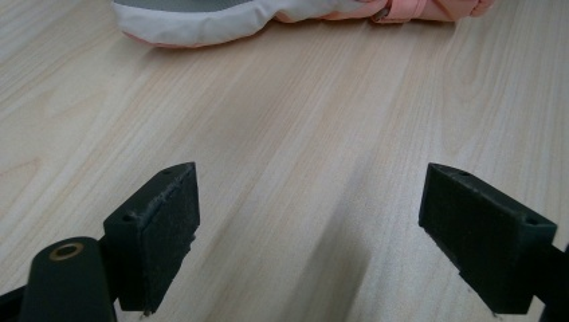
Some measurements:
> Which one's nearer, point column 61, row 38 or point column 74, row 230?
point column 74, row 230
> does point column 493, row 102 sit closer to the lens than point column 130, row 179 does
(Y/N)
N
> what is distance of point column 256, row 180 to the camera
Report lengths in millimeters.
132
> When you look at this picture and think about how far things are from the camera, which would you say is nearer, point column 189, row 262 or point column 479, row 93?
point column 189, row 262
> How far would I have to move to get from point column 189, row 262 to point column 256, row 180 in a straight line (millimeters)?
43
